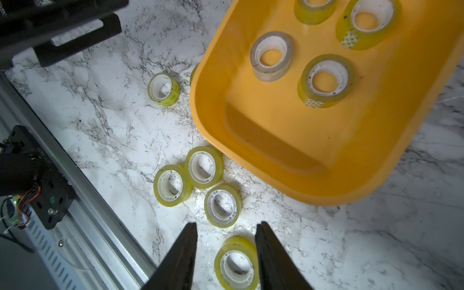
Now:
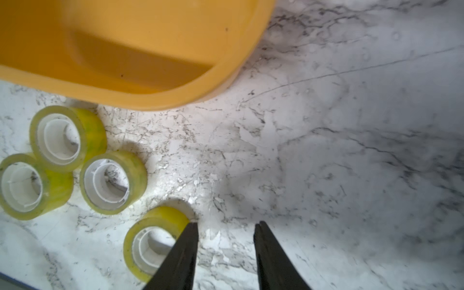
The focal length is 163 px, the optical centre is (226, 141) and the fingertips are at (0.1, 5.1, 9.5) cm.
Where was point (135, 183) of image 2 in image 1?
[238, 213]
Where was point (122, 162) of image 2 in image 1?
[234, 196]
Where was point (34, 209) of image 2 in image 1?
[171, 201]
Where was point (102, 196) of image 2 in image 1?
[213, 211]
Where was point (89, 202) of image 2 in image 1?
[206, 212]
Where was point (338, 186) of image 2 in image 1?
[389, 283]
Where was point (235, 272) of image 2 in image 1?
out of view
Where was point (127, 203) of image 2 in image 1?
[230, 224]
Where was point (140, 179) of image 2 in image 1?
[240, 210]
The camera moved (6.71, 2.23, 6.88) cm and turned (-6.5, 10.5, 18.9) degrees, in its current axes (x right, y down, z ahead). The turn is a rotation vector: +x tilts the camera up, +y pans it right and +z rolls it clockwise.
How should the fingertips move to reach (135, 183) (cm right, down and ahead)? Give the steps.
Match in image 1: (238, 213)
Lens distortion: small
Corrected for the turn = (238, 213) rotated by (6.5, -10.5, -18.9) degrees = (227, 189)
Disparity in x = 227 - 135 = 92 px
Pixels from centre = 227 - 226 = 1 px
Depth = (focal length * move right - pixels from centre * move ahead) / disparity = (163 * 6.71 - 1 * 6.88) / 92 = (1093.73 - 6.88) / 92 = 1086.85 / 92 = 11.8 cm
Right of the camera: about -6.6 cm
Down from the camera: about 2.8 cm
Offset = (right, down, depth) - fingertips = (-6.6, 2.8, 11.8) - (0.1, 5.1, 9.5) = (-6.7, -2.3, 2.3) cm
Is that point where the fingertips would close? no
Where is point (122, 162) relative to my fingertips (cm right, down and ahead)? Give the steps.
Match in image 1: (234, 196)
Lens distortion: small
Corrected for the turn = (234, 196) rotated by (6.5, -10.5, -18.9) degrees = (219, 176)
Disparity in x = 219 - 122 = 97 px
Pixels from centre = 219 - 226 = -7 px
Depth = (focal length * move right - pixels from centre * move ahead) / disparity = (163 * 6.71 - (-7) * 6.88) / 97 = (1093.73 - (-48.16)) / 97 = 1141.89 / 97 = 11.8 cm
Right of the camera = (x - centre x) * depth / focal length = (122 - 226) * 11.8 / 163 = -7.5 cm
Down from the camera = (y - centre y) * depth / focal length = (162 - 141) * 11.8 / 163 = 1.5 cm
Offset = (right, down, depth) - fingertips = (-7.5, 1.5, 11.8) - (0.1, 5.1, 9.5) = (-7.6, -3.6, 2.3) cm
Is that point where the fingertips would close? no
